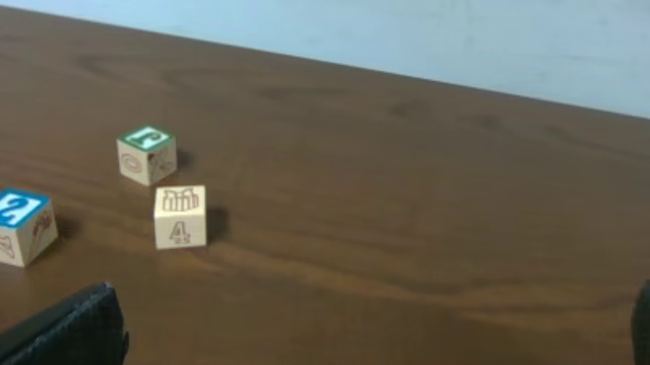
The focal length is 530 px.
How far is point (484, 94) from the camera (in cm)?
60.6
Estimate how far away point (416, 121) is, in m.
0.527
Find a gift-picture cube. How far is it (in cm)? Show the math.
Position in the image: (13, 222)
Edge pixels: (8, 262), (21, 190)
Size in pixels = √((21 - 8)² + (262 - 190)²) = 73 px
Actual size ≈ 4.1 cm
Depth = focal length × actual size / size in pixels = 530 × 4.1 / 73 = 29.8 cm
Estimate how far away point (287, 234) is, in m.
0.360
